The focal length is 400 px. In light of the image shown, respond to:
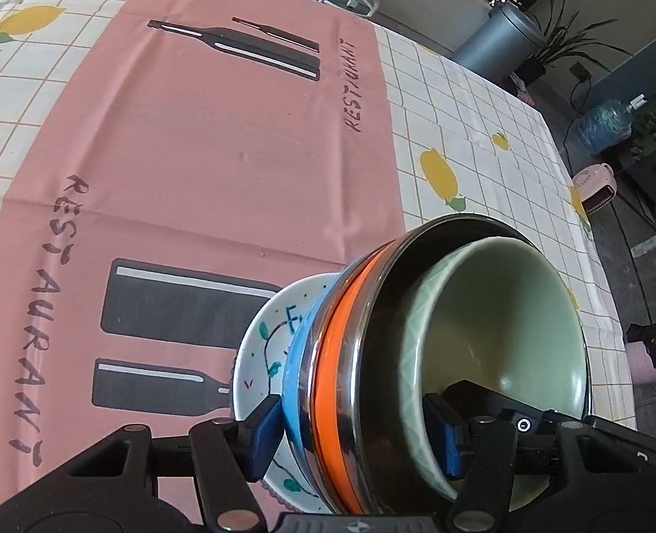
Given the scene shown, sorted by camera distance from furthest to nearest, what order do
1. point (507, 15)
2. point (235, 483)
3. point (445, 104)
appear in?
point (507, 15)
point (445, 104)
point (235, 483)

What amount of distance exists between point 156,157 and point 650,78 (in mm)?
2935

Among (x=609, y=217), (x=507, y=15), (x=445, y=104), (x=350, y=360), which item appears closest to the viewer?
(x=350, y=360)

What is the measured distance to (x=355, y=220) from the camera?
31.0cm

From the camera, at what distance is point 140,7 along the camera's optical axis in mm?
311

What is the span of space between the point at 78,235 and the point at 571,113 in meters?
2.841

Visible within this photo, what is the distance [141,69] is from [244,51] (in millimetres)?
104

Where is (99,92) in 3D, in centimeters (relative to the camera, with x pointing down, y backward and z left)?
(-13.7, -25.2, 17.6)

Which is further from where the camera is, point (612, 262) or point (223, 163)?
point (612, 262)

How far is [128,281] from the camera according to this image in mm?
211

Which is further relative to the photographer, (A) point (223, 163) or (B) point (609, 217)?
(B) point (609, 217)

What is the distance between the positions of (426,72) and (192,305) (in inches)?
17.83

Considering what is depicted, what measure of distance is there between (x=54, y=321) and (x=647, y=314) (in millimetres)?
2444

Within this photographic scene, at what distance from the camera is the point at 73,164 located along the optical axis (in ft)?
0.724

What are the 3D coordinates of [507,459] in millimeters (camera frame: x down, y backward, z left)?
(41, -73, -38)

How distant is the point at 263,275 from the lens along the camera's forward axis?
254 mm

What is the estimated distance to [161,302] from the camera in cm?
21.6

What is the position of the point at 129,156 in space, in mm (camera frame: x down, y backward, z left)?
(-77, -243, 135)

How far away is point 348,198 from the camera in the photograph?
317 mm

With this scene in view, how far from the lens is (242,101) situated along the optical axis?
311 mm

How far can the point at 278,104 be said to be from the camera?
1.080ft

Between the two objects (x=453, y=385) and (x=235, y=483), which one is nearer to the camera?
(x=235, y=483)

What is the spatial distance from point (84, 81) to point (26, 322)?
0.193m
